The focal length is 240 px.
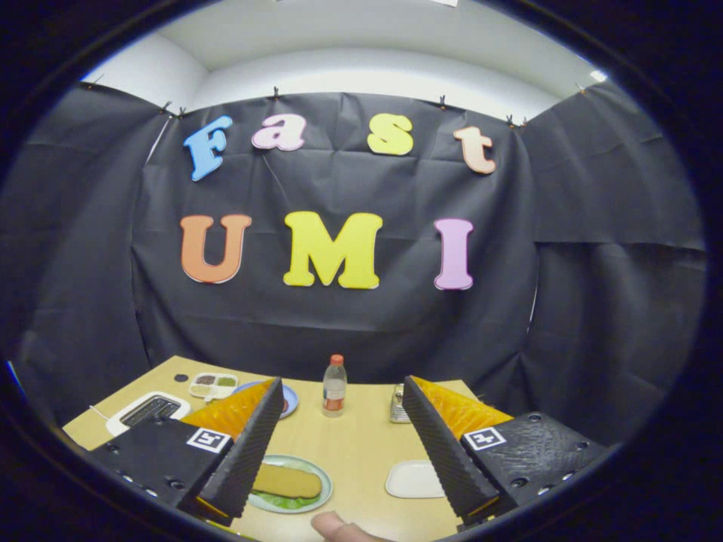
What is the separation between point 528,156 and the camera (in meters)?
0.835

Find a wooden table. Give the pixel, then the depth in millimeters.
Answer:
[352, 444], 447 millimeters

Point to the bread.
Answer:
[288, 480]

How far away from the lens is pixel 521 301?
2.880 ft

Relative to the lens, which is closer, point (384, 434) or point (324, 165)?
point (384, 434)

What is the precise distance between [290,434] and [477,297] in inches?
34.29

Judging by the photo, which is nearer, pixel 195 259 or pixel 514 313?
pixel 195 259

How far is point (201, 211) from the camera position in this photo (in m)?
0.809

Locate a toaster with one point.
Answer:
[148,409]

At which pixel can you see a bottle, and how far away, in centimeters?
[335, 386], 54.8 centimeters

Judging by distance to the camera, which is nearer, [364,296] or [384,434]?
[384,434]

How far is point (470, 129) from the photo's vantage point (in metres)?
0.871

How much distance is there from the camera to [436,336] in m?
0.926

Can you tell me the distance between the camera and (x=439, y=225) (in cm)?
88.9

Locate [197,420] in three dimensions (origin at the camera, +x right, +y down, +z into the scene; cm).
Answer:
(-7.3, 7.9, 6.9)

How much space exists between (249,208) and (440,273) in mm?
790

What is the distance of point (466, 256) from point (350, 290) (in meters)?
0.480

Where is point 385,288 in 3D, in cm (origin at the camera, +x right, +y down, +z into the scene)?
(8.9, 7.5, 90.2)

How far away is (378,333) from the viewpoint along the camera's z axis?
2.966 feet

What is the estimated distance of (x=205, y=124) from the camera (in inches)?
30.14

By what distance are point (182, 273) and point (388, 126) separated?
113.0 cm
